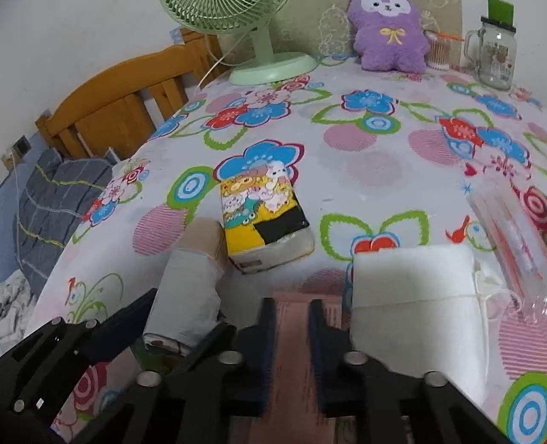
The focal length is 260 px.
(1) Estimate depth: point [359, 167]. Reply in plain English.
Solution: The camera sees point [359, 167] at a depth of 0.212 m.
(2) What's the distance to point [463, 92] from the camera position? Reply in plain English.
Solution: Point [463, 92] sits 0.299 m from the camera.
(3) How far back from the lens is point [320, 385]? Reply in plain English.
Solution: From the lens, point [320, 385] is about 0.067 m away.
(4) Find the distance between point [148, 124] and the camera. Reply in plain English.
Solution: The camera is separated from point [148, 124] by 0.739 m.
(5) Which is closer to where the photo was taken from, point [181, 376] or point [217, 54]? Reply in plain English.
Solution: Of point [217, 54] and point [181, 376], the one nearer the lens is point [181, 376].
